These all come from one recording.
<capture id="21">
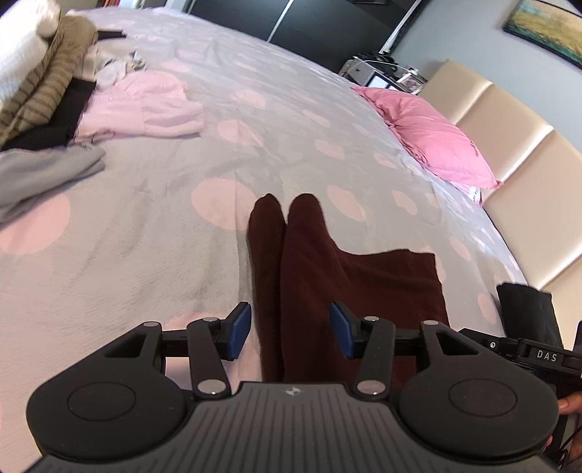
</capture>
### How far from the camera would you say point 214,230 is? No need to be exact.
around 22 cm

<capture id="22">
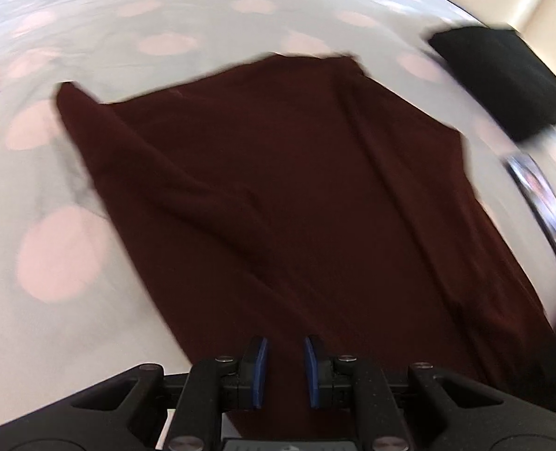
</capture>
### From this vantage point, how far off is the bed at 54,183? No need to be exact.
around 23 cm

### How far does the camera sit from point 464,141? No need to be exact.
around 32 cm

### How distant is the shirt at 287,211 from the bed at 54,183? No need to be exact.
around 18 cm

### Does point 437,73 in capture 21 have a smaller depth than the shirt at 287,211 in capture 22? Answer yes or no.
no

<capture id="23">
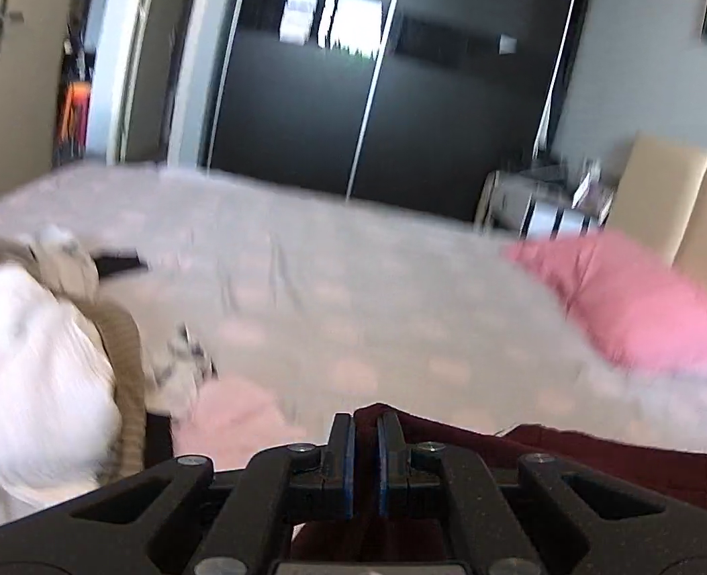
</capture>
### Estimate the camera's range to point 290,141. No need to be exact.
around 241 cm

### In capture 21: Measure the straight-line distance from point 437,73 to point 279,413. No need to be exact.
around 189 cm

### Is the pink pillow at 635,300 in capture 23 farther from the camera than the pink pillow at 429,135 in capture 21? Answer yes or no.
yes

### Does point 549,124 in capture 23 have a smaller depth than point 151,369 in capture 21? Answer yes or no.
no

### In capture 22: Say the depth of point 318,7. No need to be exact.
around 49 cm

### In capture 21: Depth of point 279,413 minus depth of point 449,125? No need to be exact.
around -81 cm

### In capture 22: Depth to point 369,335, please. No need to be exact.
around 20 cm

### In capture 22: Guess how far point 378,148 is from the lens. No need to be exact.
around 29 cm

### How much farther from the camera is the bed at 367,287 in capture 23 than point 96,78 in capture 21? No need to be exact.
79 cm

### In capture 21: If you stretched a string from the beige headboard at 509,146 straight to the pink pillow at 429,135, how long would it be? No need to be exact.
around 46 cm

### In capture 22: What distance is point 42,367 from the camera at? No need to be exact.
around 16 cm

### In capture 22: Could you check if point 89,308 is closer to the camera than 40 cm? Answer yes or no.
yes

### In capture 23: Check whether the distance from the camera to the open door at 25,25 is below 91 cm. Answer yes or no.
no

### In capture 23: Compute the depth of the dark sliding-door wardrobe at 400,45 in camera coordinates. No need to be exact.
around 224 cm

